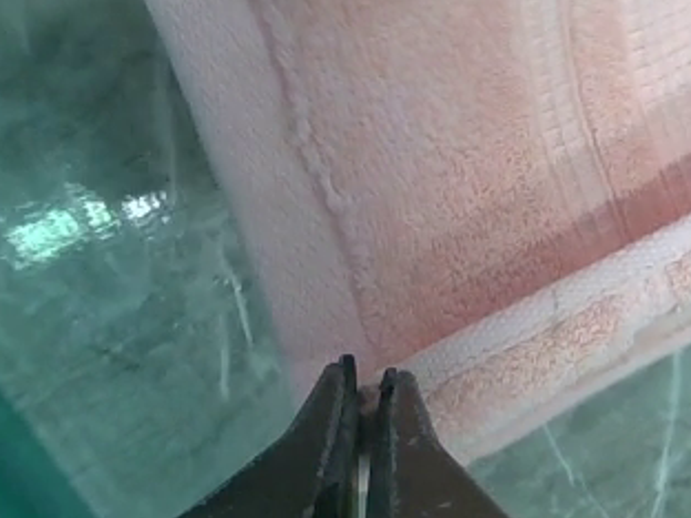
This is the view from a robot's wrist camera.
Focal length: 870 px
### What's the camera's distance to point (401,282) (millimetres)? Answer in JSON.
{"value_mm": 213}

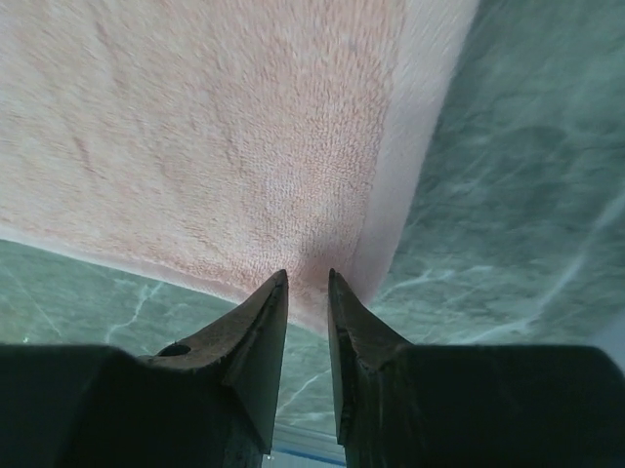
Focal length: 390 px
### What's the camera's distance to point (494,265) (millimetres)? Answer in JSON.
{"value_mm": 158}

